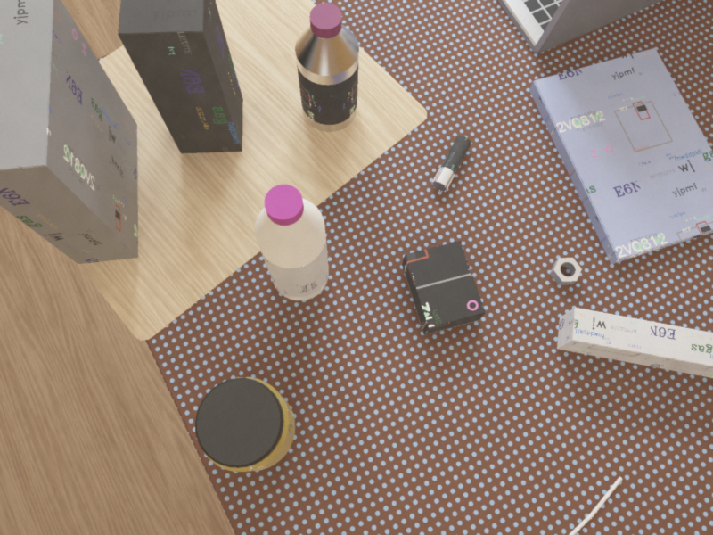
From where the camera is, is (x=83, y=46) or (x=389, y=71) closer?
(x=83, y=46)

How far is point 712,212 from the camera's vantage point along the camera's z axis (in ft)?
2.14

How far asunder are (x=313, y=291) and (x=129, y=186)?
226mm

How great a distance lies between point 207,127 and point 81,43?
0.453 ft

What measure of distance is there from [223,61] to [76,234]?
0.708 feet

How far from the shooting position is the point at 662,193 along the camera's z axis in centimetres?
65.7

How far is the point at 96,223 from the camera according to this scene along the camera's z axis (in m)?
0.55

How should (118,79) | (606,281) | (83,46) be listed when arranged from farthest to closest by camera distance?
(118,79)
(606,281)
(83,46)

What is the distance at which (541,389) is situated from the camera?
60.8cm

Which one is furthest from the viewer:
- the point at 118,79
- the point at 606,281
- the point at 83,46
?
the point at 118,79

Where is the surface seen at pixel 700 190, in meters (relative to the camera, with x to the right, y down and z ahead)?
(0.377, -0.084, 0.659)

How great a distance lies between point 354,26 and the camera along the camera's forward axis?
74.1 centimetres

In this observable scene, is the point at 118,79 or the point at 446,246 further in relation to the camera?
the point at 118,79

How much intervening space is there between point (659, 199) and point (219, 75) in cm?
47.7

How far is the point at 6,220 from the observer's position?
1.61m

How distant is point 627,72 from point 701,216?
189 mm

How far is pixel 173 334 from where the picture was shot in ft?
2.03

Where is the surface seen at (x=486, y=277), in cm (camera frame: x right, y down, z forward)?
(13.8, 1.1, 64.3)

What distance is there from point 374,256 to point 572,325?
0.695 ft

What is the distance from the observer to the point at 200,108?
0.60 m

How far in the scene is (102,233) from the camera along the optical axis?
0.57 meters

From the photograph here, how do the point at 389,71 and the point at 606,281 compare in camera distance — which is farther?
the point at 389,71

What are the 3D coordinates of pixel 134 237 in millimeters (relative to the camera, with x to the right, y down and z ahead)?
(-234, -31, 634)
